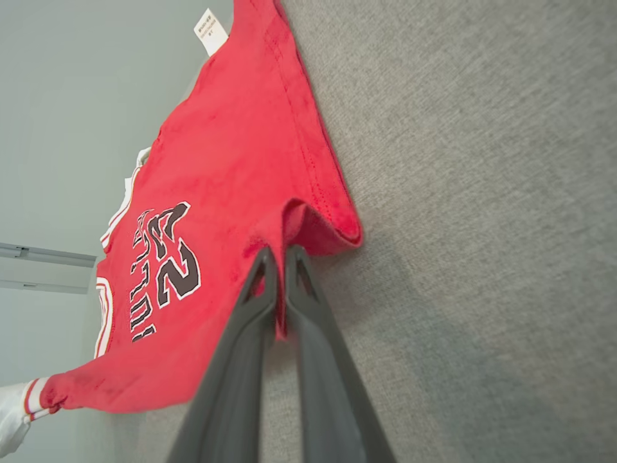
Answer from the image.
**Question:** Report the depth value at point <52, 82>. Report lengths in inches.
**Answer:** 21.6 inches

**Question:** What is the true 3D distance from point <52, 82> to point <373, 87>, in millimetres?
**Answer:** 704 millimetres

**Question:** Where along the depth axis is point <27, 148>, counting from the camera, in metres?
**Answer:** 0.630 metres

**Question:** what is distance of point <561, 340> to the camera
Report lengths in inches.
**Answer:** 3.8 inches

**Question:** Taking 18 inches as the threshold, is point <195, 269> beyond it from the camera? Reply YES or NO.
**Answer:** NO

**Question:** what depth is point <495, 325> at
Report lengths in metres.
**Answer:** 0.107 metres

